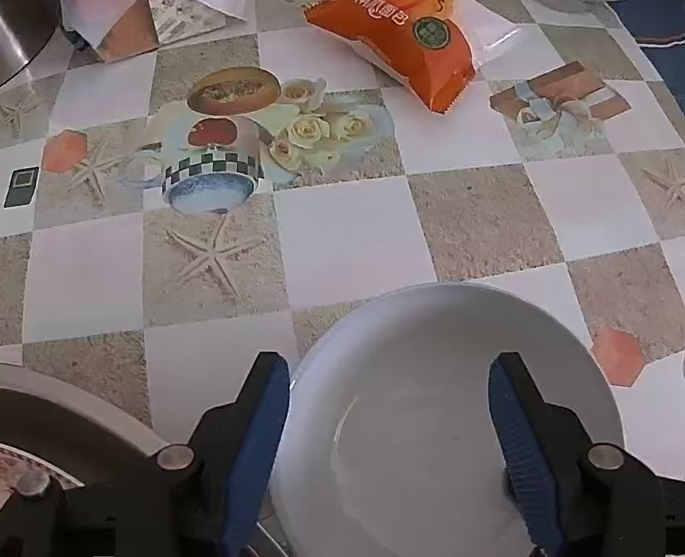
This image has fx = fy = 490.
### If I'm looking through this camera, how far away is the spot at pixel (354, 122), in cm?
Its depth is about 25.4 cm.

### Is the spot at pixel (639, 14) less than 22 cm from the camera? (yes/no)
no

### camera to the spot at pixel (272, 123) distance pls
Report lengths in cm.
That's 25.2 cm.

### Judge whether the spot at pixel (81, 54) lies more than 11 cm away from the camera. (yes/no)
yes

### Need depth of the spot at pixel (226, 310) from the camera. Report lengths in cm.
It's about 21.2 cm away.

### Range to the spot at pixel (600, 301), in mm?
About 217 mm from the camera.

